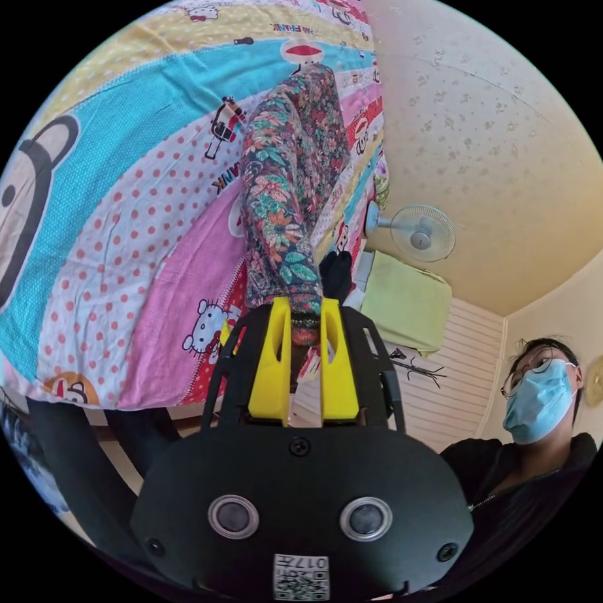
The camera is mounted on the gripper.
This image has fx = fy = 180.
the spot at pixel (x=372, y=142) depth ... 0.695m.
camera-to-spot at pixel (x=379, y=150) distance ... 0.826m.
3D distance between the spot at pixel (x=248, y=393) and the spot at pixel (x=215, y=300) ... 0.237m.
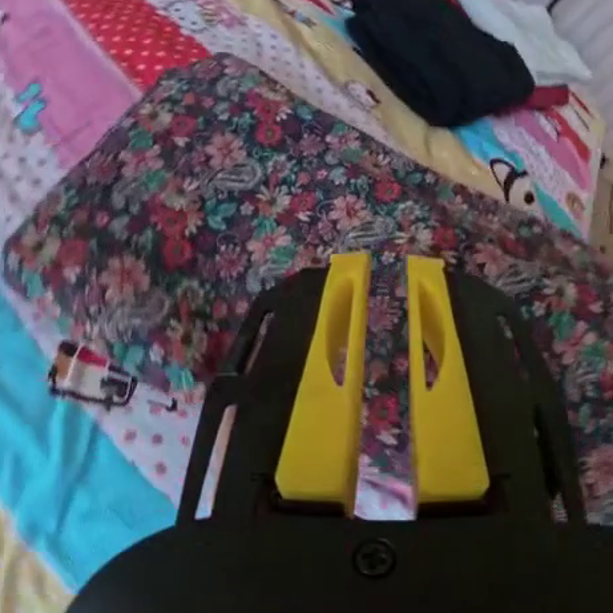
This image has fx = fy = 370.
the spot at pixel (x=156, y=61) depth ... 0.357m.
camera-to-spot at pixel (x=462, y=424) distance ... 0.071m.
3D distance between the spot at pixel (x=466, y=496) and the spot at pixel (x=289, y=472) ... 0.033m.
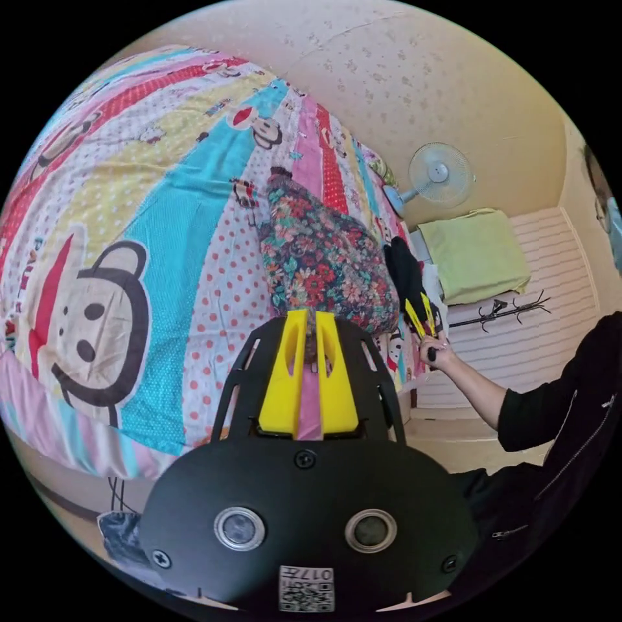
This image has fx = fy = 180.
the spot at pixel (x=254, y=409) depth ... 0.065m.
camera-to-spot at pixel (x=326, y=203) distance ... 0.437m.
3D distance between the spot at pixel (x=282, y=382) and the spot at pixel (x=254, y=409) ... 0.017m.
